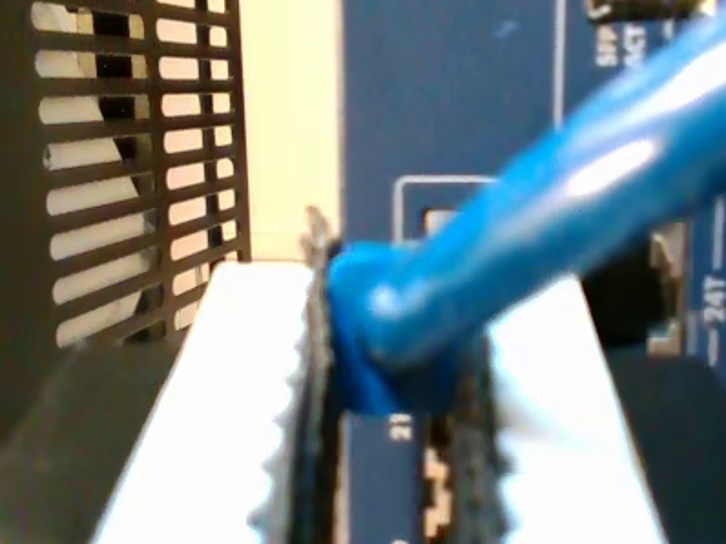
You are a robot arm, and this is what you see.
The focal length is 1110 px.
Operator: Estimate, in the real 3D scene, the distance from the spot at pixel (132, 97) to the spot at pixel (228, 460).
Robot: 14.0 inches
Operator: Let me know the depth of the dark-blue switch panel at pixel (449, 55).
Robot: 4.4 inches
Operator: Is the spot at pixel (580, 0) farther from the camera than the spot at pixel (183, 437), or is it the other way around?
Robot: The spot at pixel (580, 0)
